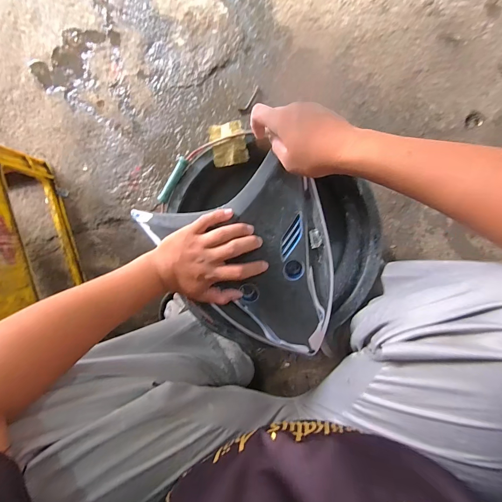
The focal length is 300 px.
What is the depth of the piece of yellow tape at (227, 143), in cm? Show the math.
Endpoints: (224, 123), (233, 165)
True span ≈ 6.4 cm
Apparent span = √((233 − 224)² + (165 − 123)²) = 43 px
Distance from the camera = focal length × true span ÷ apparent span = 300 × 6.4 ÷ 43 = 44.7 cm
